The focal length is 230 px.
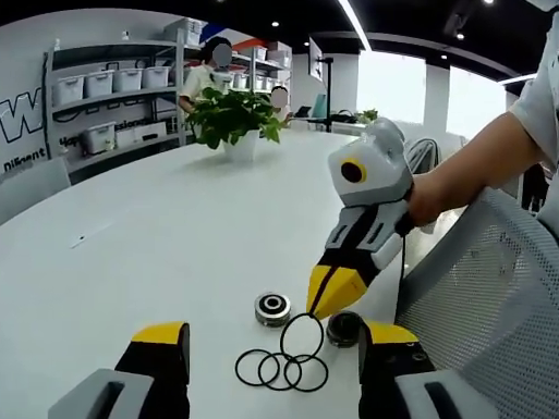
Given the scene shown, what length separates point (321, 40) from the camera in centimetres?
442.3

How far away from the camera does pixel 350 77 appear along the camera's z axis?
14.957 ft

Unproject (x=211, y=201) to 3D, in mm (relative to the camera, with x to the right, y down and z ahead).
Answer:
(-166, -20, 550)

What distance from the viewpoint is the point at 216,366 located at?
0.191 metres

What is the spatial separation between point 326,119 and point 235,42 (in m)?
2.732

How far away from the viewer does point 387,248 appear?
17.5cm

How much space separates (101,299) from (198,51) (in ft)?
9.825

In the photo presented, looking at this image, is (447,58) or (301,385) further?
(447,58)

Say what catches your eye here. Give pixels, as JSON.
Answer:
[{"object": "thin black rubber ring", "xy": [283, 340]}, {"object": "mesh chair", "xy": [507, 315]}]

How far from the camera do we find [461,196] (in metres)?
0.225

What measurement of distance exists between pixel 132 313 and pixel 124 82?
2.242 m

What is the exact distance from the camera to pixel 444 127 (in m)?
3.927

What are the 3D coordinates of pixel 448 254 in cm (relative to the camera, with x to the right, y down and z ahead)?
(22.4, 5.7, 24.3)

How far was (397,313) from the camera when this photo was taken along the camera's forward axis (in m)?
0.275

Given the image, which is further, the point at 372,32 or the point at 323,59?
the point at 372,32

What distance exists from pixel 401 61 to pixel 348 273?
5.742 metres

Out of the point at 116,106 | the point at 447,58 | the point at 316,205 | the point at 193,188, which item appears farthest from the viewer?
the point at 447,58

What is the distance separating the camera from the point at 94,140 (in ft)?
5.231
